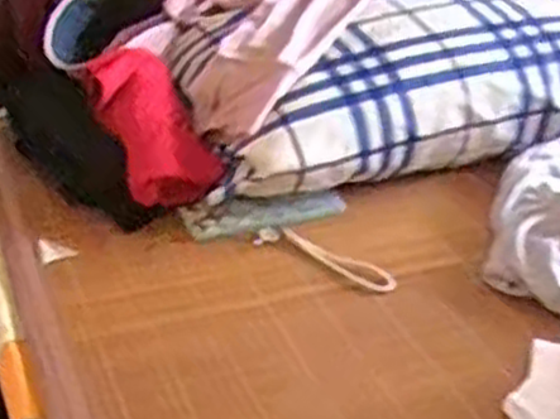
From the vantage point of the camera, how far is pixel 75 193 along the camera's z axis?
37.52 inches

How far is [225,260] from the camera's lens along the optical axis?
876mm

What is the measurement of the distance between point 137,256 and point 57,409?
21.1cm

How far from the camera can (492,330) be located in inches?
31.78

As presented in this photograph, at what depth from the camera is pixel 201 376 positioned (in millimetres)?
742

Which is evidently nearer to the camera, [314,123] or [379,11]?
[314,123]

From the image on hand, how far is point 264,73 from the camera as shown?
946 mm

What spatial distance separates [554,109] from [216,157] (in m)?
0.353

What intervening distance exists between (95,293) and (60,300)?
3.3 centimetres

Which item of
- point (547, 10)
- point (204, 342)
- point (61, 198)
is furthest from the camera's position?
point (547, 10)

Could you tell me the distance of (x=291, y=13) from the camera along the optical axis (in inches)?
40.64

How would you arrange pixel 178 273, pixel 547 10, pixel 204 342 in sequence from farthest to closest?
pixel 547 10
pixel 178 273
pixel 204 342

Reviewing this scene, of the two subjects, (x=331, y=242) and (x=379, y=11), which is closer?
(x=331, y=242)

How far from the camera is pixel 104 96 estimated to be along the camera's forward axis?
937mm

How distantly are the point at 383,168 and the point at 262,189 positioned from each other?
128mm

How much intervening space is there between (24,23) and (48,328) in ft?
1.758

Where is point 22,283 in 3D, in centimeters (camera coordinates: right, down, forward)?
(-22.9, 6.6, 82.0)

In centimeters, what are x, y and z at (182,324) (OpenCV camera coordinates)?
(-8.4, 9.9, 80.0)

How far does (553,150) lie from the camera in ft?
3.236

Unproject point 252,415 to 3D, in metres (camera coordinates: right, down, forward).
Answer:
(-0.021, 0.156, 0.704)

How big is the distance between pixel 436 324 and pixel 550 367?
0.333ft

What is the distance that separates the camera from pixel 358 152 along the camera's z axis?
35.99 inches

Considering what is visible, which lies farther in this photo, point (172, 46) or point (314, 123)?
point (172, 46)
